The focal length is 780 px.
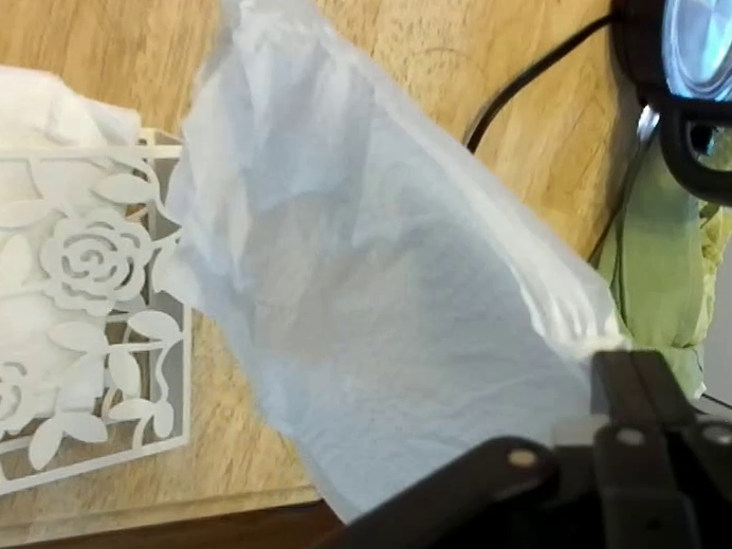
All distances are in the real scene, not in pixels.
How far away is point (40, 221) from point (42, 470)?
0.133 metres

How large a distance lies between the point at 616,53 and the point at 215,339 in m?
0.376

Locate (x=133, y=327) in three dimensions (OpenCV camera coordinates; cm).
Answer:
(-10.8, 2.6, 39.3)

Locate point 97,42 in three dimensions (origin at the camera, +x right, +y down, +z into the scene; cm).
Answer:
(-11.5, -10.1, 36.8)

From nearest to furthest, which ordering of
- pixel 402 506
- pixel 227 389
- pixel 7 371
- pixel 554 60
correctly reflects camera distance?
pixel 402 506
pixel 7 371
pixel 227 389
pixel 554 60

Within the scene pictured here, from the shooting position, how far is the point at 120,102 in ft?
1.249

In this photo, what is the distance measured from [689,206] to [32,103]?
0.491m

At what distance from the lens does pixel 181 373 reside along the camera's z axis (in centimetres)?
42.2

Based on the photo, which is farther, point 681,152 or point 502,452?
point 681,152

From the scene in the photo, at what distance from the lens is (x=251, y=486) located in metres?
0.499

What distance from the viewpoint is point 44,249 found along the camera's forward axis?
356 millimetres

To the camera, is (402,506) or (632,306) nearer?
(402,506)

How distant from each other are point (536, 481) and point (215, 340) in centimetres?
35.1

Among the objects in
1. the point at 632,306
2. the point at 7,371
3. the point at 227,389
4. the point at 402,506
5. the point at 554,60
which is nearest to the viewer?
the point at 402,506

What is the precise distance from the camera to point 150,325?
0.398 metres

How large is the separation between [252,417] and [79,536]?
0.108 m

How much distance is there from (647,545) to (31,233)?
0.317 m

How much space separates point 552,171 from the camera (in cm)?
59.0

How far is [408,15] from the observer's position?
0.463 meters

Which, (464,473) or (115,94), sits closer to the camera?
(464,473)

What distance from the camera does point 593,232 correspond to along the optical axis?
0.646 meters

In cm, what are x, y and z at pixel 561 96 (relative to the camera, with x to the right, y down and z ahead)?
(14.6, -13.3, 57.1)

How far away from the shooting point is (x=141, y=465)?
1.468ft
